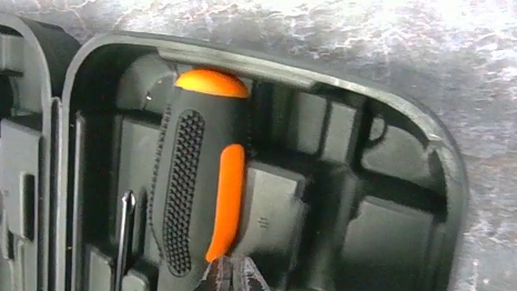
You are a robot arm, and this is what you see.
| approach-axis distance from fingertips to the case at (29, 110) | 102 mm |
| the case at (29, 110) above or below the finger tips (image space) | above |
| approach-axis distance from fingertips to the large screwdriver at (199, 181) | 22 mm |
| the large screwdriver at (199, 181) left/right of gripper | left |
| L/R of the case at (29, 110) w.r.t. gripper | left |
